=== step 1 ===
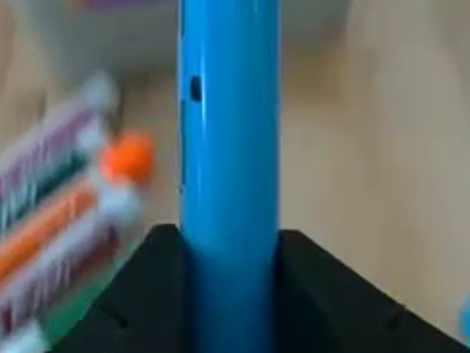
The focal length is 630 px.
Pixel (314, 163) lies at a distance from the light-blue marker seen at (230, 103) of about 9 inches.
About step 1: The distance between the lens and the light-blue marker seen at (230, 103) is 4 inches.
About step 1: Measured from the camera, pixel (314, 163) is 12 inches away.
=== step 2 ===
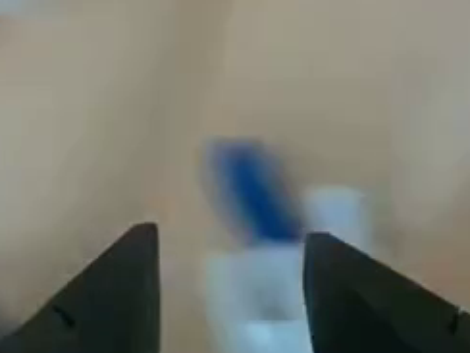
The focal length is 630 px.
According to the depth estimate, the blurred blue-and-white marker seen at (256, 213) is 9 inches from the camera.
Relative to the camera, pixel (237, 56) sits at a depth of 9 inches.
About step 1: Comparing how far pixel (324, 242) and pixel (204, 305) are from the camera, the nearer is pixel (204, 305).
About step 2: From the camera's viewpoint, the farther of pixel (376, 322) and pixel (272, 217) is pixel (272, 217).
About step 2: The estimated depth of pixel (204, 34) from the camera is 9 inches.
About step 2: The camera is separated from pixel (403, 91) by 8 inches.
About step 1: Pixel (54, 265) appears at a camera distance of 10 inches.
